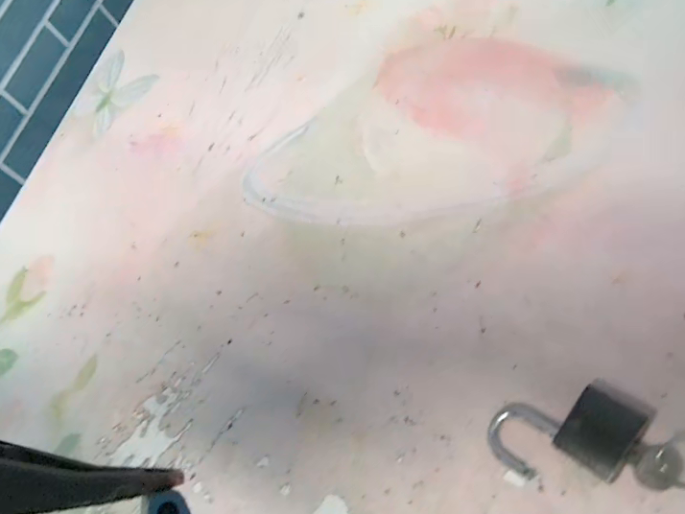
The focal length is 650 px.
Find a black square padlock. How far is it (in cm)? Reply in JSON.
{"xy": [603, 428], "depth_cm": 29.1}
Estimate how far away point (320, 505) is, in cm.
35.6
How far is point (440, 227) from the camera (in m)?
0.395
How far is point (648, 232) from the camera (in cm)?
33.0
